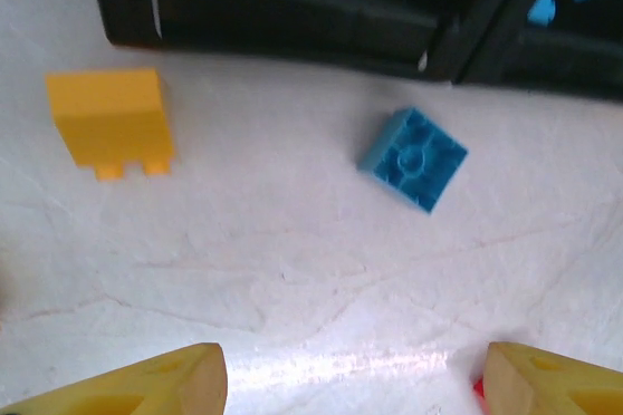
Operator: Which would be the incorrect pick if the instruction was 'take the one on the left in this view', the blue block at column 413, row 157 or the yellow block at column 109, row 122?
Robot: the blue block
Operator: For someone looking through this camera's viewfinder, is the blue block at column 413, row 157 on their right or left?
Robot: right
